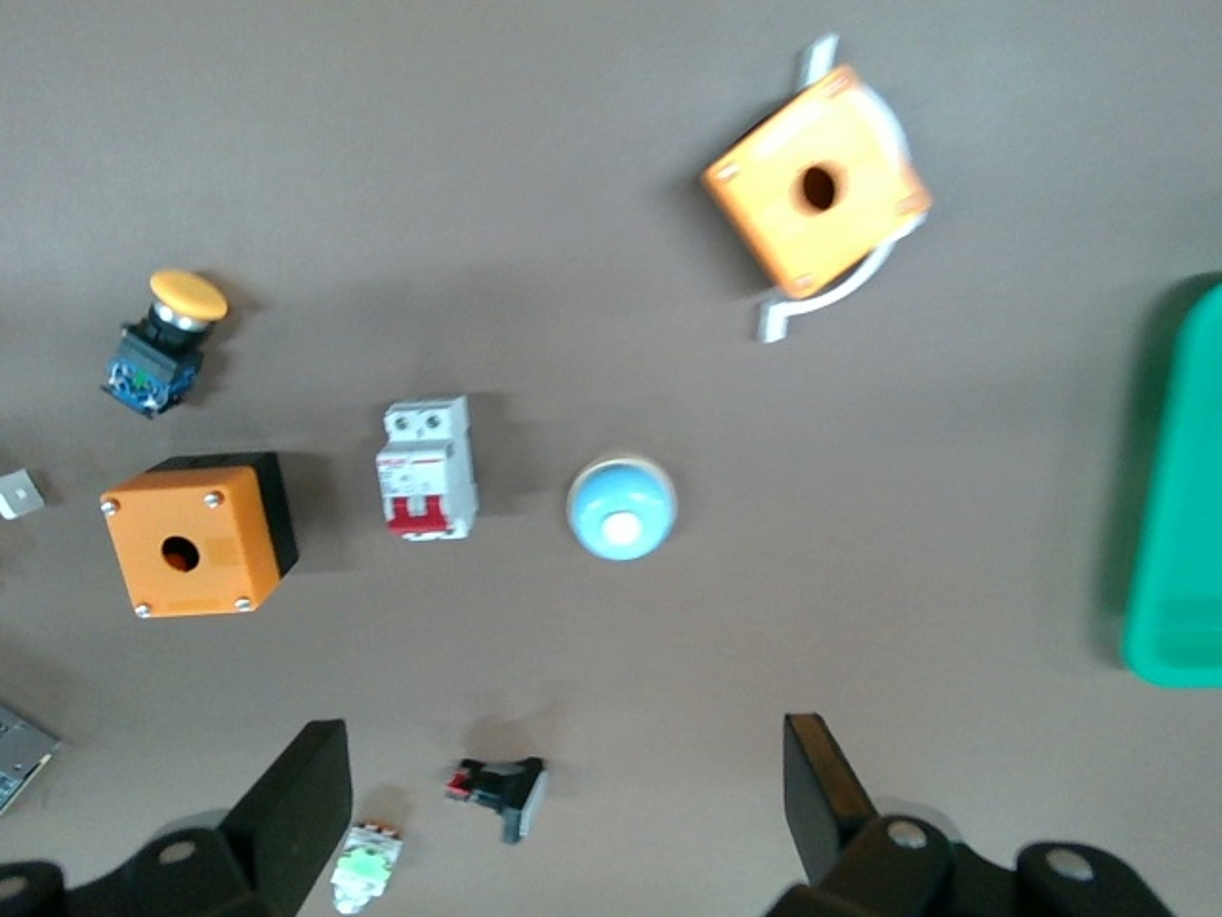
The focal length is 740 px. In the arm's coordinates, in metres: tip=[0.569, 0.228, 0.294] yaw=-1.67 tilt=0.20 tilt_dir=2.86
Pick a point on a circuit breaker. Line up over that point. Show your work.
Circuit breaker: at (426, 472)
Going straight down, the gripper lands at: (609, 410)
Gap right in the image ≈ -0.095 m
Gap up in the image ≈ -0.017 m
Image right, in the arm's axes = (cos(yaw), sin(yaw)) = (cos(-1.67), sin(-1.67)) = (-0.099, -0.995)
Image up, in the arm's axes = (-sin(yaw), cos(yaw)) = (0.995, -0.099)
Move = gap right · image right + gap up · image up = -0.095 · (-0.099, -0.995) + (-0.017) · (0.995, -0.099) = (-0.008, 0.096) m
Goal = tip + move = (0.569, 0.228) + (-0.008, 0.096) = (0.561, 0.324) m
Length of the move = √((-0.008)² + 0.096²) = 0.096 m
Lined up before moving (within 0.02 m)? 0.096 ≥ 0.02, so no
